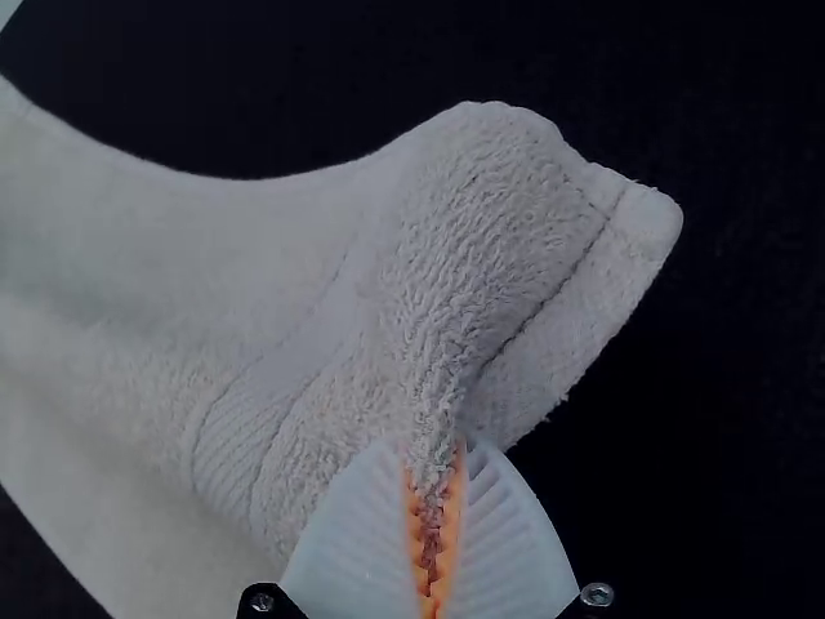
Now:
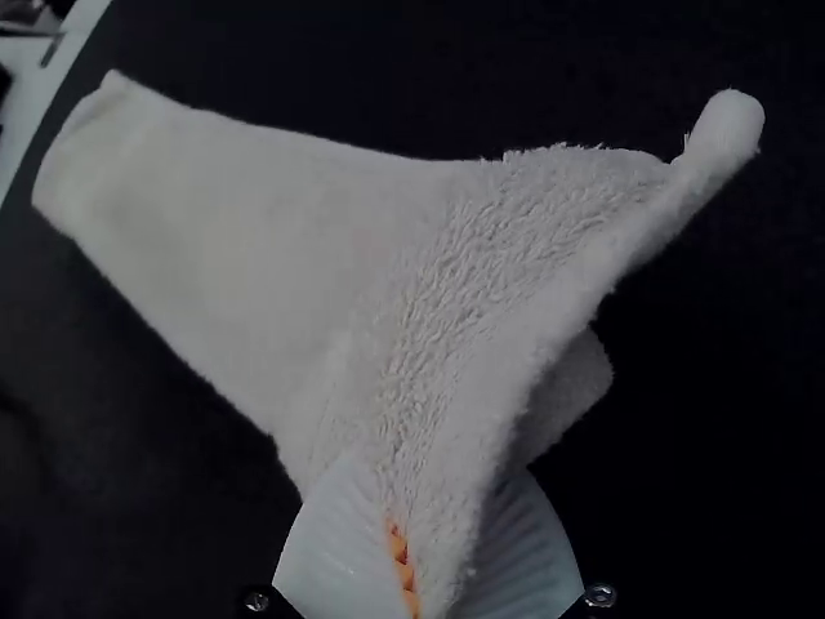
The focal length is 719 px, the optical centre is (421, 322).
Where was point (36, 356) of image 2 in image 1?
out of view
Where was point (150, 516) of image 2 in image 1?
out of view
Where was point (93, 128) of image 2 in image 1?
out of view
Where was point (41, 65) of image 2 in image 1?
out of view
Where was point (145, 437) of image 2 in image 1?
out of view
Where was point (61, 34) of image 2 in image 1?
out of view
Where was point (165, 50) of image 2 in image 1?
out of view
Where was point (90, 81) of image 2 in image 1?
out of view
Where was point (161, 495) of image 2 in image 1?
out of view
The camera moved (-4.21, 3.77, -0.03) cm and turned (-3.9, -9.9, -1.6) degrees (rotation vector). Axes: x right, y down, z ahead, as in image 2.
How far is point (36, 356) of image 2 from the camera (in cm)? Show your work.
In image 1: out of view, so can't triangulate
Depth ≈ 39.6 cm
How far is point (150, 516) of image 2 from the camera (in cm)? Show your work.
In image 1: out of view, so can't triangulate
Depth ≈ 28.7 cm
